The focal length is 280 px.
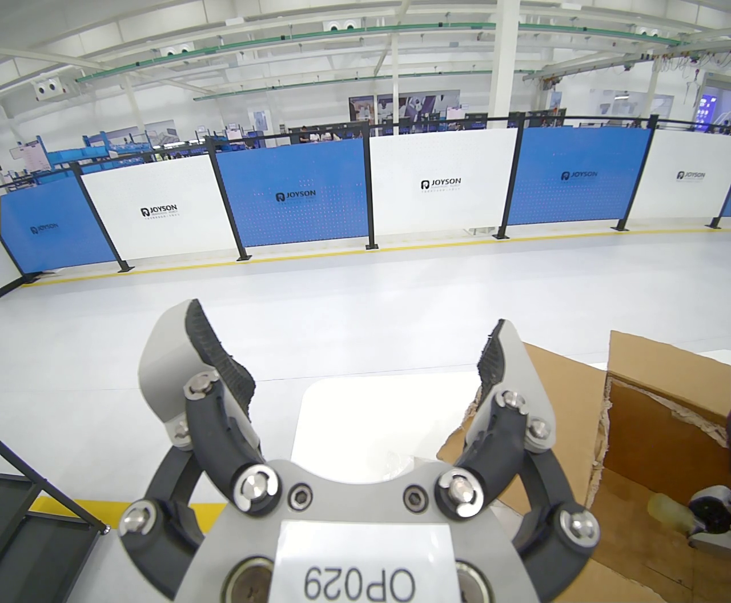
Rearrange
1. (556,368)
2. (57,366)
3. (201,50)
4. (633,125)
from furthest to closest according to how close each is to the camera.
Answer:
(201,50) > (633,125) > (57,366) > (556,368)

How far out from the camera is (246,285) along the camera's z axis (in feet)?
7.71

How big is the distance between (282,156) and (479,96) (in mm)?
8232

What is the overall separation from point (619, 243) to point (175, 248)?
460.3 cm

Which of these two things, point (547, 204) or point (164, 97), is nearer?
point (547, 204)

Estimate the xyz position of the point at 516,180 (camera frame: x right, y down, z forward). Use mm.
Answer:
(1592, -1252, 2618)

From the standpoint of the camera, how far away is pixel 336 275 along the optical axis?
94.33 inches

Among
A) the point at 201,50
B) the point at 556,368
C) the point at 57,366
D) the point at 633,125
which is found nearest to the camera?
the point at 556,368

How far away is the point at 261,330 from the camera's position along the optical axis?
178.0cm

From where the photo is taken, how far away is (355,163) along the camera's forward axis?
2518 millimetres

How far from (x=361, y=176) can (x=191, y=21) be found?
7818 millimetres

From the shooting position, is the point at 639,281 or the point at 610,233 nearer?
the point at 639,281

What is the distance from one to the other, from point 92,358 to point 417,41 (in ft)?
31.04

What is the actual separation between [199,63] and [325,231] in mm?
7855

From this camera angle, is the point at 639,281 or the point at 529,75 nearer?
the point at 639,281

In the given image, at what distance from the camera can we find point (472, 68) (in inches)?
283.37

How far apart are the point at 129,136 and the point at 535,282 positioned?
10713mm

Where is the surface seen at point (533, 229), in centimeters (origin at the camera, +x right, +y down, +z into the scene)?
(204.6, -90.1, 305.5)

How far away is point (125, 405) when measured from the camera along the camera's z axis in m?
1.35

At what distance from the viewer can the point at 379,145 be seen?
7.992 feet

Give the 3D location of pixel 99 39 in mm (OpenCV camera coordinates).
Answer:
(-6424, -6757, 5898)

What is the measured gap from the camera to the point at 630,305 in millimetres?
1787

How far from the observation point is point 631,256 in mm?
2405
